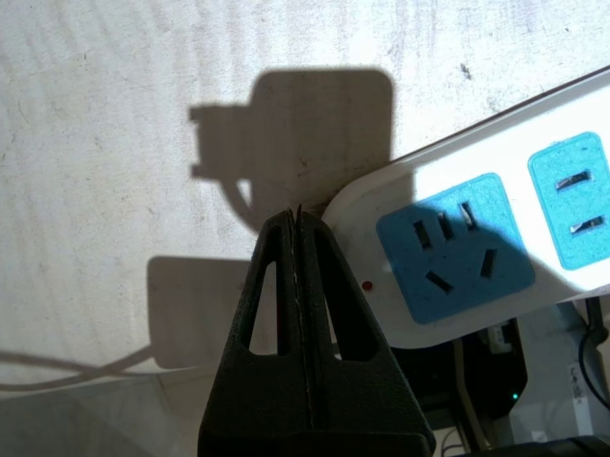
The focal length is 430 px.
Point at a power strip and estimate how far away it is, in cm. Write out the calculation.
Pixel: (525, 223)
Edges: (493, 117), (572, 300)
Apparent size = √((572 - 493)² + (300 - 117)²) = 199 px
Actual size ≈ 6.4 cm
Depth = focal length · actual size / apparent size = 430 · 6.4 / 199 = 13.8 cm
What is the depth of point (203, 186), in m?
0.145
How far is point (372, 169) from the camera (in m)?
0.140
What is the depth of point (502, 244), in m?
0.132
